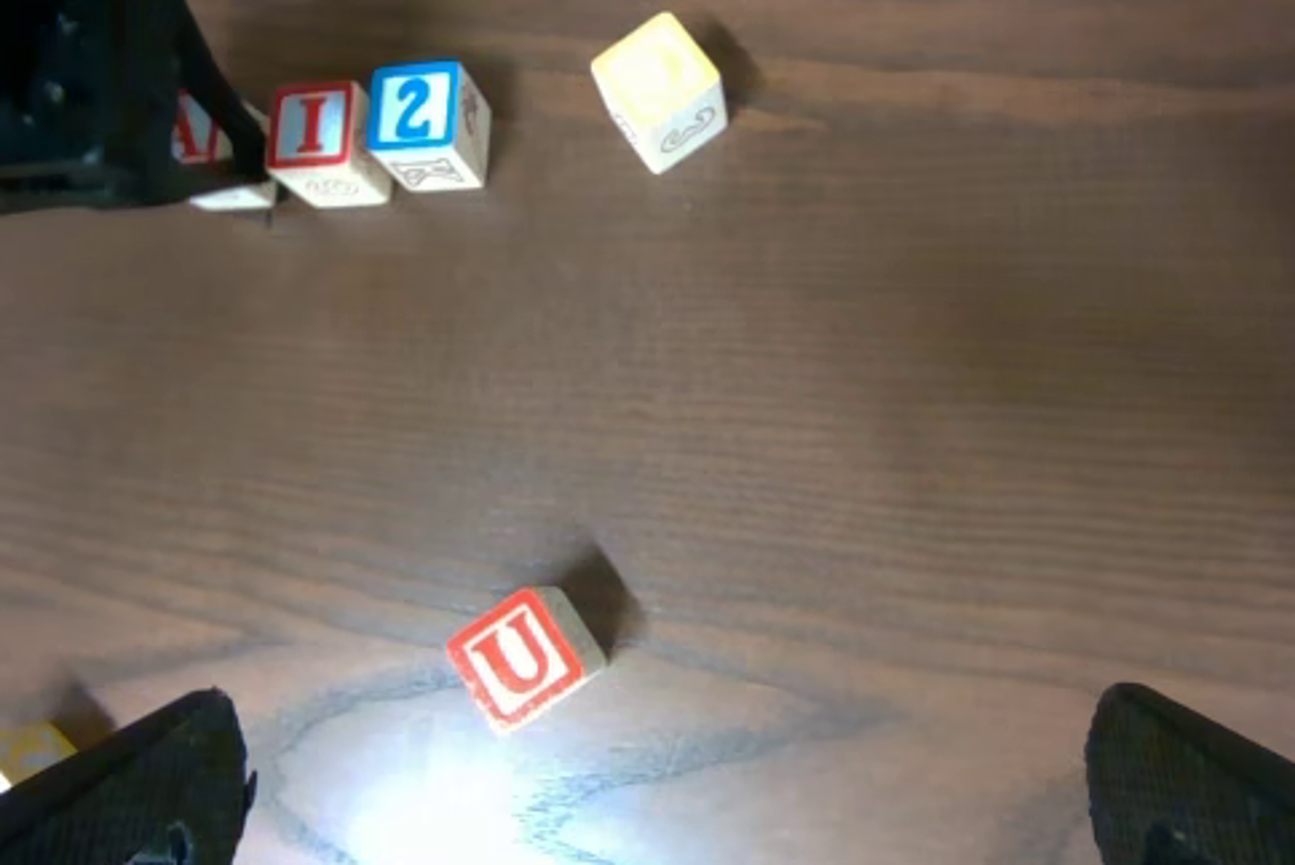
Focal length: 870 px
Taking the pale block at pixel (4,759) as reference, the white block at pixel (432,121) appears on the right side in the photo.
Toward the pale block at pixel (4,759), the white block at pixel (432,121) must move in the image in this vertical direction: down.
